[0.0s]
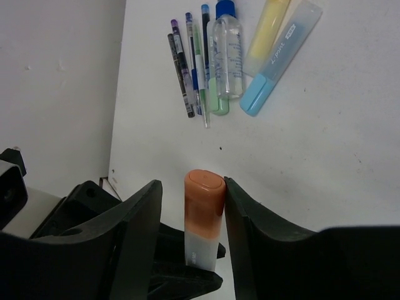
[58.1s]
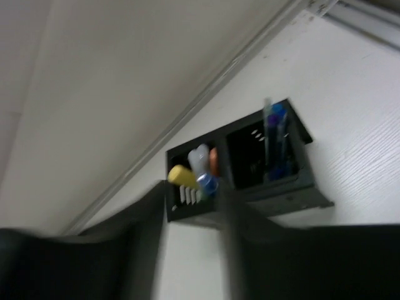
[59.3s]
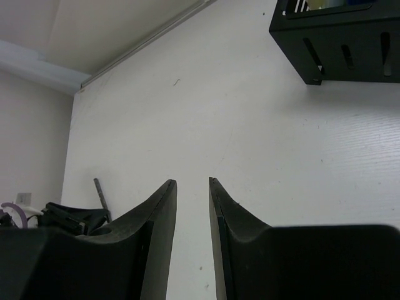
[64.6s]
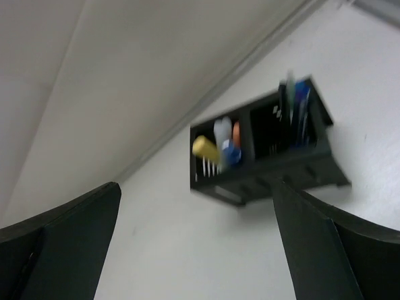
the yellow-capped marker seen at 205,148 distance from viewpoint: 14.8 in.
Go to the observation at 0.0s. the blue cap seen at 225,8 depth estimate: 10.8 in.
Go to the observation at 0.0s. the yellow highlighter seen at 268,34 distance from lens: 9.8 in.
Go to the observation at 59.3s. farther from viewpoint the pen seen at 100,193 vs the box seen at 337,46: The pen.
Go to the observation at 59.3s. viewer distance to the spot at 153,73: 22.2 in.
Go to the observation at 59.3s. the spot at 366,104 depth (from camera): 11.3 in.
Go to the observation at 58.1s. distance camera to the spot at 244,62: 20.2 in.
